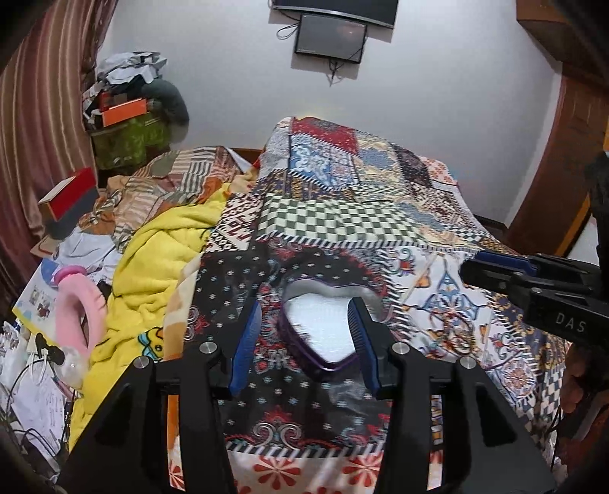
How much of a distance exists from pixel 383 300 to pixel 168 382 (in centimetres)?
25.1

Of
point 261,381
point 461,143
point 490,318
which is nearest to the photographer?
point 261,381

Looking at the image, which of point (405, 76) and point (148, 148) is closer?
point (148, 148)

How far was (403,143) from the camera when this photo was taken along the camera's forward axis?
56.83 inches

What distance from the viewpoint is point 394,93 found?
47.56 inches

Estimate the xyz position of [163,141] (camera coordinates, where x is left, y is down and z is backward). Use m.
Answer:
(0.980, -0.711, -1.279)

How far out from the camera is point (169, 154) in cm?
89.8

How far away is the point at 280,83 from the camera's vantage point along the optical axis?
3.973 feet

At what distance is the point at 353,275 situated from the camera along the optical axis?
0.953 ft

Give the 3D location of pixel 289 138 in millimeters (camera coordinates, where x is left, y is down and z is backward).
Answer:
(48, -322, -656)

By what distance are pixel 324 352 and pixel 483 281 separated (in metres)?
0.13

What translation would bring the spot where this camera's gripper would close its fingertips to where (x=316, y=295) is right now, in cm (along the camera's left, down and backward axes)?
(-1.2, 1.8, -10.8)

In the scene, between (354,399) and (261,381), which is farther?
(261,381)

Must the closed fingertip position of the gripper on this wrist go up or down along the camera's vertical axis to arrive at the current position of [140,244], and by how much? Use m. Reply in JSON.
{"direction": "up", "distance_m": 0.036}

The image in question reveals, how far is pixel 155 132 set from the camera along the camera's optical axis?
114.4 centimetres

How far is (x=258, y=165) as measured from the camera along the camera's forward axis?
2.241ft

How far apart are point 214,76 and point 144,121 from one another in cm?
53.7

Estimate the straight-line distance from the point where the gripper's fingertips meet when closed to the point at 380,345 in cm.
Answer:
5.7

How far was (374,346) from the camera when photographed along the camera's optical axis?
3.20 inches

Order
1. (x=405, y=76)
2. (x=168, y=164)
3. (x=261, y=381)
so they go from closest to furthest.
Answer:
(x=261, y=381) < (x=168, y=164) < (x=405, y=76)

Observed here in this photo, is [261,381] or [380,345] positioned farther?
[261,381]

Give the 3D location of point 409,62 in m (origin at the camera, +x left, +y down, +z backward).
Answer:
(-0.669, -1.173, -1.043)

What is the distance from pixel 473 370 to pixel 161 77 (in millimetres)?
1845

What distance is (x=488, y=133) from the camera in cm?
126.6

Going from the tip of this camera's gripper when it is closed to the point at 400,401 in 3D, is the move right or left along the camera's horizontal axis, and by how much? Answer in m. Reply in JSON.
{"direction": "right", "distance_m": 0.028}

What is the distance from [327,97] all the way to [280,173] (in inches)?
42.32

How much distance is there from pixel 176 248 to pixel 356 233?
28.6 centimetres
